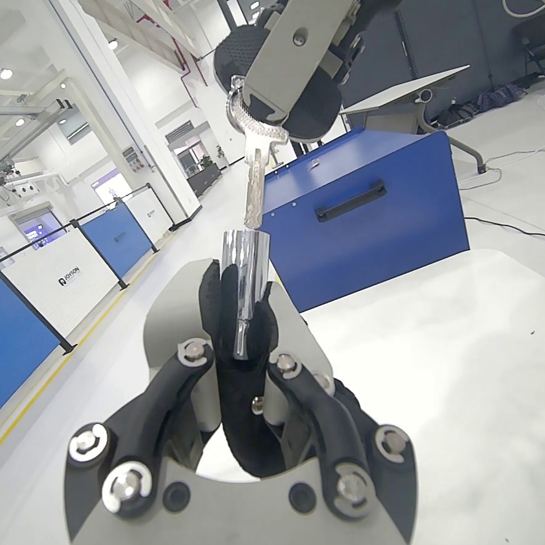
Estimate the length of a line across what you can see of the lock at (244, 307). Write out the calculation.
Physical size ≈ 5.0 cm
Edges: (244, 227), (244, 357)
Size in the image = 357 − 227 = 130 px
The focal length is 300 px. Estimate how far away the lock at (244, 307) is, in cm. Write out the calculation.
Distance = focal length × physical size / size in the image = 300 × 5.0 / 130 = 11.5 cm
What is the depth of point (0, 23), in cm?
360.5
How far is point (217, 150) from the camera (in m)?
7.642
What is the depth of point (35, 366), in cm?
293.1
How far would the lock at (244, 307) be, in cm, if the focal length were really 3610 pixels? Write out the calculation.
Distance = focal length × physical size / size in the image = 3610 × 5.0 / 130 = 138.8 cm
